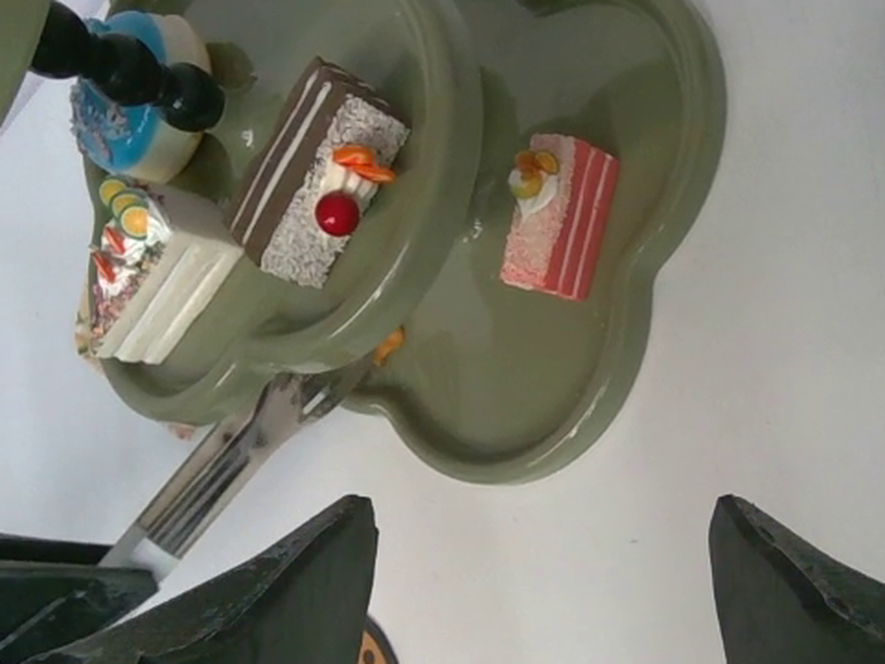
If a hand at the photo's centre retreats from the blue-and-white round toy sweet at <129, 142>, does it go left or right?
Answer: Right
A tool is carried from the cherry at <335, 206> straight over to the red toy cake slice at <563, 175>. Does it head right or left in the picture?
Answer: Right
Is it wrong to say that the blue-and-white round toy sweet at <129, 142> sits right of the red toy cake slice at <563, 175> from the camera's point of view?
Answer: Yes
